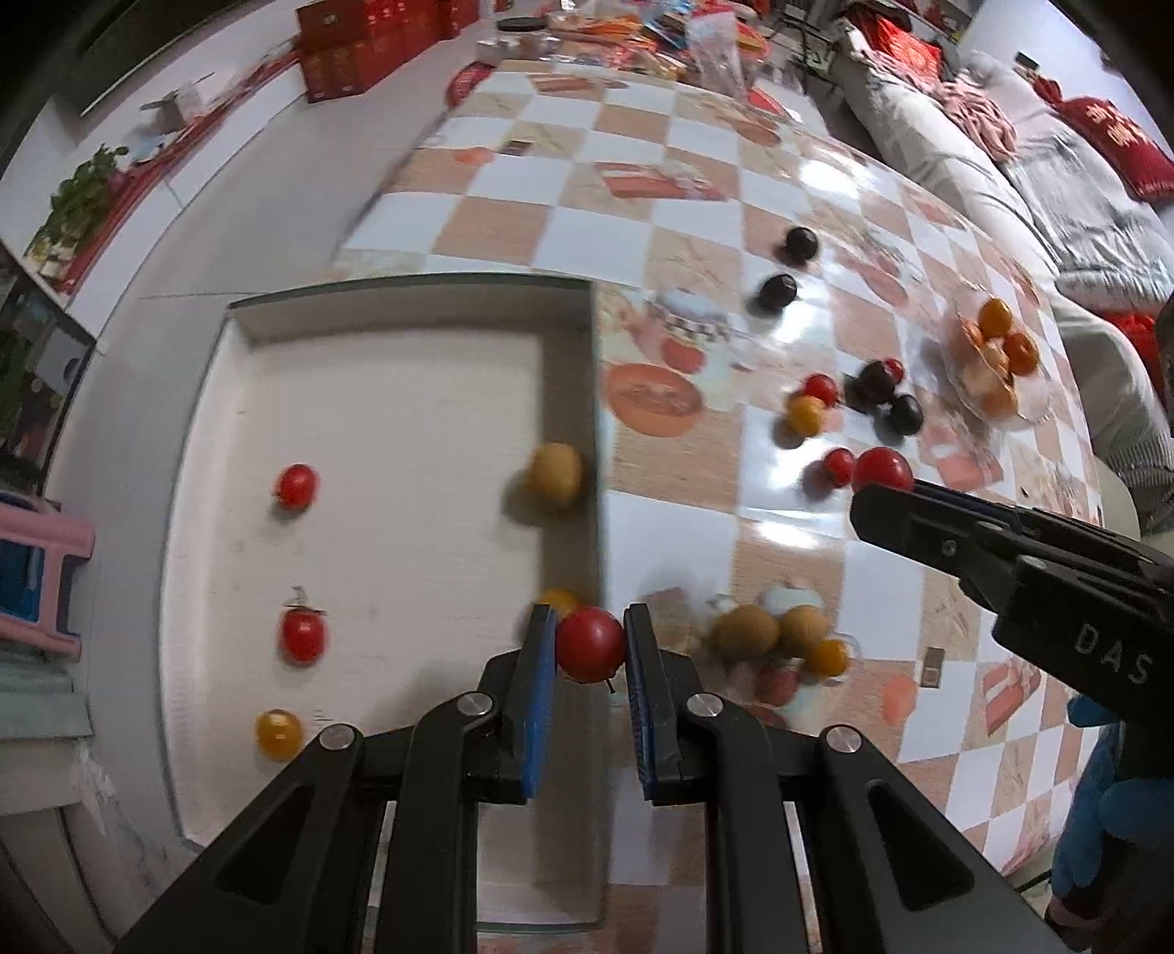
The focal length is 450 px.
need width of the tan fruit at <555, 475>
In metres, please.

about 0.023 metres

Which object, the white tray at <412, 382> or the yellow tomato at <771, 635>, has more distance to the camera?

the white tray

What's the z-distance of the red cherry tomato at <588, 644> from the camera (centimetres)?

about 10.9 centimetres

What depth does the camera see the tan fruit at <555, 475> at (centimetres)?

about 17.9 centimetres

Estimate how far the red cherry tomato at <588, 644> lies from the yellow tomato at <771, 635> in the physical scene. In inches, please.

about 4.1 inches

